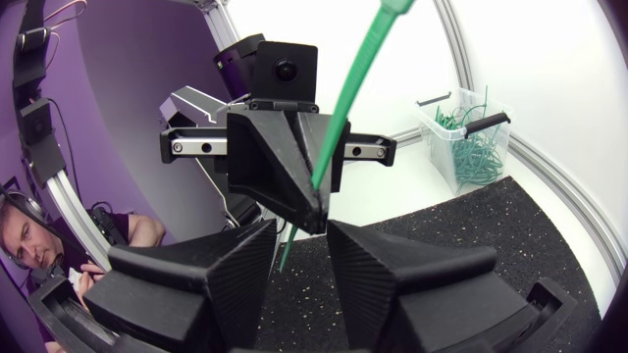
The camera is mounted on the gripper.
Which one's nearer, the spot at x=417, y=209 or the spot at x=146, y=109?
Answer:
the spot at x=417, y=209
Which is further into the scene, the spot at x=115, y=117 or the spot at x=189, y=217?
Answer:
the spot at x=189, y=217
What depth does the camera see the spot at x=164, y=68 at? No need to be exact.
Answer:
around 44 inches
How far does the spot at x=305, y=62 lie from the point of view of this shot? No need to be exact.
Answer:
around 6 inches
